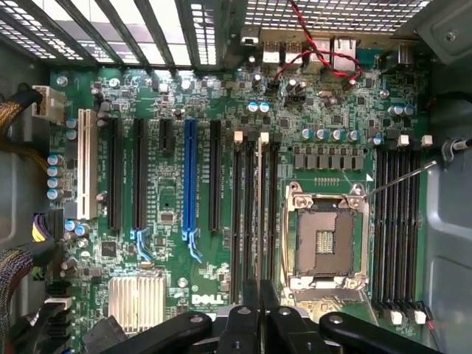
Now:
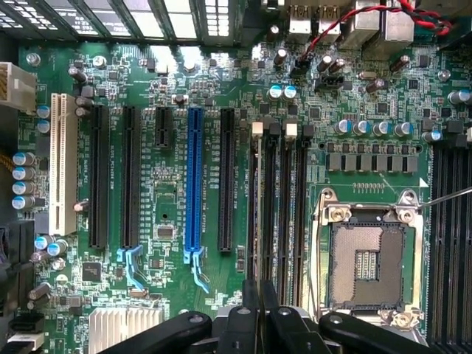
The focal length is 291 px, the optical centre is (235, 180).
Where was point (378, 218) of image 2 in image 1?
[334, 205]
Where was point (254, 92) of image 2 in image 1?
[237, 107]
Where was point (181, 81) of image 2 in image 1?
[179, 98]
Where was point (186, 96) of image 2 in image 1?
[183, 110]
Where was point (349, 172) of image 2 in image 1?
[311, 169]
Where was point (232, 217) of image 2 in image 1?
[220, 205]
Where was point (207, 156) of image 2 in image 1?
[200, 157]
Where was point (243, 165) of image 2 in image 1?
[228, 164]
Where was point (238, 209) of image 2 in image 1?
[224, 199]
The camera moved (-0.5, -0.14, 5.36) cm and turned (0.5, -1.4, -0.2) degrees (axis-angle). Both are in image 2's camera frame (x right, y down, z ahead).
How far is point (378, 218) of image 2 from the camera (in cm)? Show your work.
In image 1: (334, 205)
Lens distortion: small
Corrected for the turn = (334, 205) rotated by (-0.5, 1.4, 0.2) degrees = (342, 208)
Disparity in x = 342 - 378 = -36 px
Pixels from centre = 342 - 235 = 107 px
Depth = (focal length * move right - pixels from centre * move ahead) / disparity = (291 * (-0.5) - 107 * 5.36) / (-36) = (-145.5 - 573.52) / (-36) = -719.02 / (-36) = 20.0 cm
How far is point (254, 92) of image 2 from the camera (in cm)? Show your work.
In image 1: (237, 107)
Lens distortion: small
Corrected for the turn = (237, 107) rotated by (-0.5, 1.4, 0.2) degrees = (244, 110)
Disparity in y = 110 - 92 = 18 px
Pixels from centre = 110 - 180 = -70 px
Depth = (focal length * move down - pixels from centre * move ahead) / disparity = (291 * (-0.14) - (-70) * 5.36) / 18 = (-40.74 - (-375.2)) / 18 = 334.46 / 18 = 18.6 cm
